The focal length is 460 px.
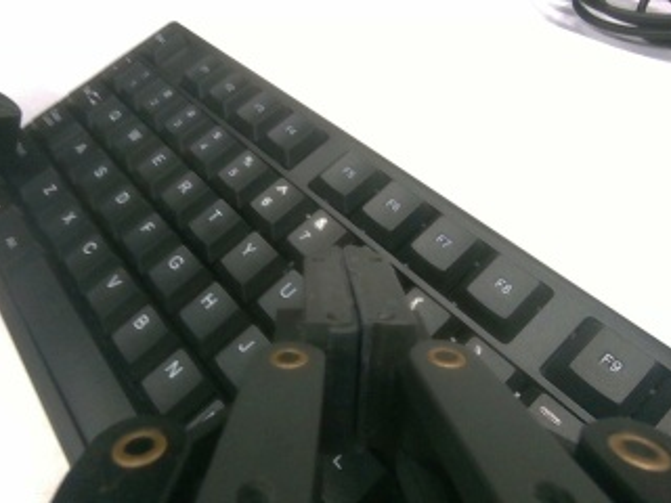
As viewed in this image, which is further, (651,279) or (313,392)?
(651,279)

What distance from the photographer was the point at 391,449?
0.079 metres

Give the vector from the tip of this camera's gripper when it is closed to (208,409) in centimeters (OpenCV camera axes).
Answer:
(-3.2, 3.4, 0.0)

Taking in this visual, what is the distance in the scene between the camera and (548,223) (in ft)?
0.498

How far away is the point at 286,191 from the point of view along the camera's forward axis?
14.4 centimetres

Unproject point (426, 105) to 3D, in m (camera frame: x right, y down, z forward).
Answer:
(0.036, -0.059, 0.186)

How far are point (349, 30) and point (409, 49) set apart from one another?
3.3cm

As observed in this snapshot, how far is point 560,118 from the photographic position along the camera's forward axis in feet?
0.571

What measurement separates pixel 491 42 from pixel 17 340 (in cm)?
21.5

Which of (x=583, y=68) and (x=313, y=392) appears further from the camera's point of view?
(x=583, y=68)

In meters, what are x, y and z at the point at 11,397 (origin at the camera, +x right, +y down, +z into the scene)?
(-0.108, 0.049, 0.143)

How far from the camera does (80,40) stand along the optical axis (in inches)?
9.75

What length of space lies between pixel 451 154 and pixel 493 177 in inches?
0.70

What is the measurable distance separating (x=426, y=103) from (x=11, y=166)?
0.556 ft

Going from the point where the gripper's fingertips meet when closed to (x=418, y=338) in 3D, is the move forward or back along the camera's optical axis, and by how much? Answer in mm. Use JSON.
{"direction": "back", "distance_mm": 37}

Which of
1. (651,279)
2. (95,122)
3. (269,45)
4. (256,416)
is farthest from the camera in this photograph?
(269,45)

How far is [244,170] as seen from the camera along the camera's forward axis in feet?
0.494

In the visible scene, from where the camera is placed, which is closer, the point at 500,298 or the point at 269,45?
the point at 500,298

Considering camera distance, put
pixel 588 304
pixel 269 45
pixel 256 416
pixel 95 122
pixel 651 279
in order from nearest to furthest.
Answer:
pixel 256 416
pixel 588 304
pixel 651 279
pixel 95 122
pixel 269 45

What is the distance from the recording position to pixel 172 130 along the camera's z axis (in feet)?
0.545

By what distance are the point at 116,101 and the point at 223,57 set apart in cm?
4.8

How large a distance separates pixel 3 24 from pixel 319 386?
1.095 feet

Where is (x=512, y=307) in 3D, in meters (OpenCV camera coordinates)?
(0.043, 0.014, 0.115)

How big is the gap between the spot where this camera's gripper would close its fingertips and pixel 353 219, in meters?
0.031

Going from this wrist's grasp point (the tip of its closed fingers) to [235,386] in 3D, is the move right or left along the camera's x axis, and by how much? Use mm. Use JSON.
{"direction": "left", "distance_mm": 26}

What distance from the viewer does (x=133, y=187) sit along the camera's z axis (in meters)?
0.157

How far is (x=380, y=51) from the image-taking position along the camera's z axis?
20.7 centimetres
